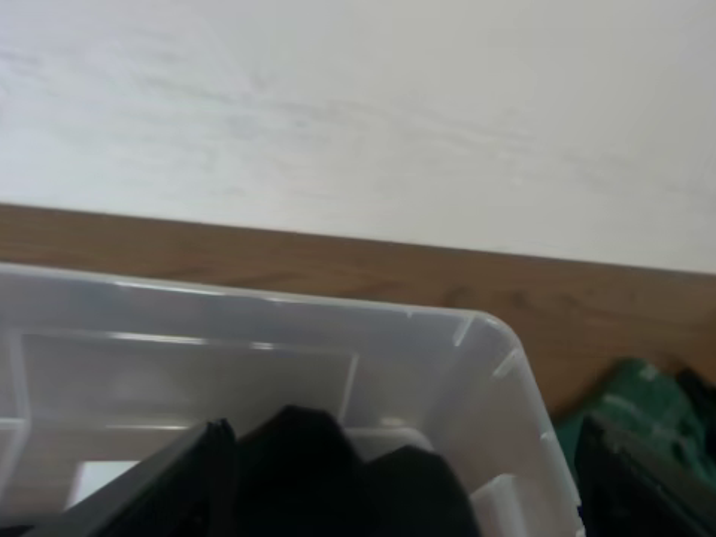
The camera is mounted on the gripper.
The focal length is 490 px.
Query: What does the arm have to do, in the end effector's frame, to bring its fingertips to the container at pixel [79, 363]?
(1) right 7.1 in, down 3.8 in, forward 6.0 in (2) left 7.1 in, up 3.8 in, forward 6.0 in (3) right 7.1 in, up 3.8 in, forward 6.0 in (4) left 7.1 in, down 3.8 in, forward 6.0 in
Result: (4)
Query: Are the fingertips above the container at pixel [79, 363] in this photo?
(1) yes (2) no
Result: (2)
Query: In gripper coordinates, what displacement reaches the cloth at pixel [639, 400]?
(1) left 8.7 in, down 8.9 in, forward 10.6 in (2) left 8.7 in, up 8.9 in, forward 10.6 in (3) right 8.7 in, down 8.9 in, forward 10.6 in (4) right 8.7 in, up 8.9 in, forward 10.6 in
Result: (3)
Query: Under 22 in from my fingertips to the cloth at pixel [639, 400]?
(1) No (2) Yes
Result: (2)
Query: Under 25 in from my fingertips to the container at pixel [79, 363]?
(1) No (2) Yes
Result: (2)
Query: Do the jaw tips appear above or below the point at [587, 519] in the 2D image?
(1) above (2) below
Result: (1)
